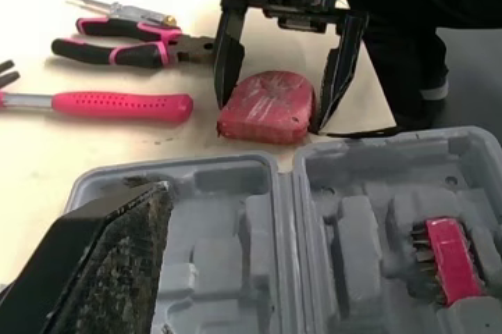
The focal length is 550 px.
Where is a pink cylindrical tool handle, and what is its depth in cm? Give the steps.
Location: (88, 105)
Opposite edges: (52, 104), (192, 109)
Size in the image = sqrt((192 - 52)^2 + (109 - 104)^2) = 140 px
Physical size ≈ 9.9 cm
Distance from the camera = focal length * physical size / size in the image = 550 * 9.9 / 140 = 38.9 cm
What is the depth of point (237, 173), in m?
0.30
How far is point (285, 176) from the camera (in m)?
0.30
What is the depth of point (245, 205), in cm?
28.6
